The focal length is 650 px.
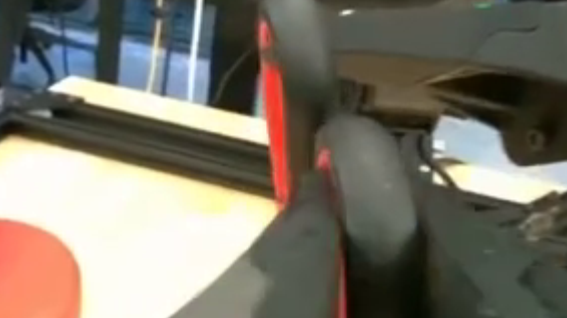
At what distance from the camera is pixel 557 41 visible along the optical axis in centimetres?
12.1

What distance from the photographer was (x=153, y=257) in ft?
1.705

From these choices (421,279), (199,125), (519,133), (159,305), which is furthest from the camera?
(199,125)

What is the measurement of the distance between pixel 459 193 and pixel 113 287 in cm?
34.8

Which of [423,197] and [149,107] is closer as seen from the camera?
[423,197]

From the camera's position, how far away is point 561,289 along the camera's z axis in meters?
0.067

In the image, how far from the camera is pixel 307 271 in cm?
7.1

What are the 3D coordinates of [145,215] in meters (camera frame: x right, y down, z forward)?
(-0.119, 0.047, 0.570)

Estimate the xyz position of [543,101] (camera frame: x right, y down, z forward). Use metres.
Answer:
(0.053, -0.012, 0.130)

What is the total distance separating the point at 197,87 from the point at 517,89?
0.849 meters

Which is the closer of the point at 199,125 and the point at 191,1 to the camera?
the point at 199,125

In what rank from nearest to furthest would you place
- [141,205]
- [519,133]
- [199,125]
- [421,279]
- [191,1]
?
[421,279], [519,133], [141,205], [199,125], [191,1]

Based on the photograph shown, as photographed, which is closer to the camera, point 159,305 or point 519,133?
point 519,133

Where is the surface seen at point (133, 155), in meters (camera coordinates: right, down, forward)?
(-0.149, -0.005, 0.646)

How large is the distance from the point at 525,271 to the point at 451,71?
0.061m

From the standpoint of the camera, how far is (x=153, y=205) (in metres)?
0.588

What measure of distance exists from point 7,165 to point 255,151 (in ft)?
0.785

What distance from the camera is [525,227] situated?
1.954ft

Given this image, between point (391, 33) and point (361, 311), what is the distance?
55mm

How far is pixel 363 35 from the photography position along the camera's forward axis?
121 millimetres

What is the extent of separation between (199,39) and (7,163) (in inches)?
15.41

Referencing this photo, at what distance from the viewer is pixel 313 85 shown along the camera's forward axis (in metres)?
0.116

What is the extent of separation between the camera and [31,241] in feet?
1.528
